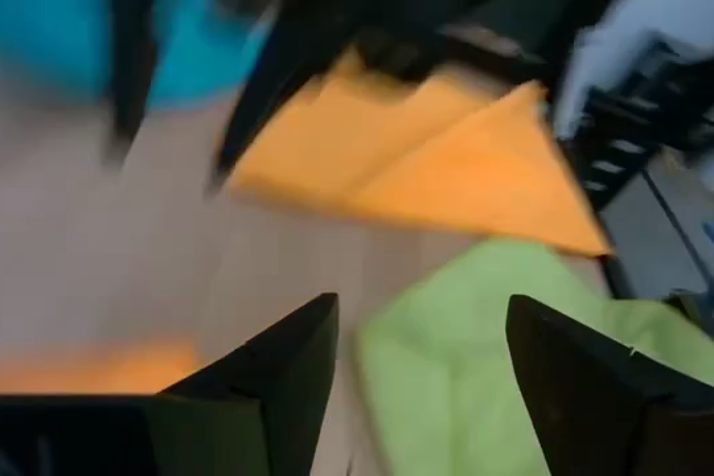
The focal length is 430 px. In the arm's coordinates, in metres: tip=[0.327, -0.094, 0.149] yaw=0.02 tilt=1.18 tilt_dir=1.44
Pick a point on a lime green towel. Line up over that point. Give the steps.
Lime green towel: at (443, 397)
Where the gripper would land: below the picture
Offset right in the picture ~ 0.074 m
Offset up in the picture ~ 0.056 m
Picture right, in the arm's axes = (cos(yaw), sin(yaw)) = (cos(0.02), sin(0.02)) = (1.000, 0.020)
Picture up, in the arm's axes = (-sin(yaw), cos(yaw)) = (-0.020, 1.000)
Move = offset right * picture right + offset up * picture up = 0.074 * (1.000, 0.020) + 0.056 * (-0.020, 1.000) = (0.073, 0.057) m
Goal = tip + move = (0.327, -0.094) + (0.073, 0.057) = (0.400, -0.037) m
Distance to move = sqrt(0.073**2 + 0.057**2) = 0.093 m
Lined up to begin with (within 0.02 m)? 0.093 >= 0.02, so no
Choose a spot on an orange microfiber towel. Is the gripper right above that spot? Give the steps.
Orange microfiber towel: at (440, 159)
Where the gripper would land: below the picture
Offset right in the picture ~ 0.091 m
Offset up in the picture ~ 0.307 m
Picture right, in the arm's axes = (cos(yaw), sin(yaw)) = (cos(0.02), sin(0.02)) = (1.000, 0.020)
Picture up, in the arm's axes = (-sin(yaw), cos(yaw)) = (-0.020, 1.000)
Move = offset right * picture right + offset up * picture up = 0.091 * (1.000, 0.020) + 0.307 * (-0.020, 1.000) = (0.085, 0.309) m
Goal = tip + move = (0.327, -0.094) + (0.085, 0.309) = (0.412, 0.215) m
Distance to move = sqrt(0.085**2 + 0.309**2) = 0.320 m
Lined up (within 0.02 m)? 0.320 >= 0.02, so no
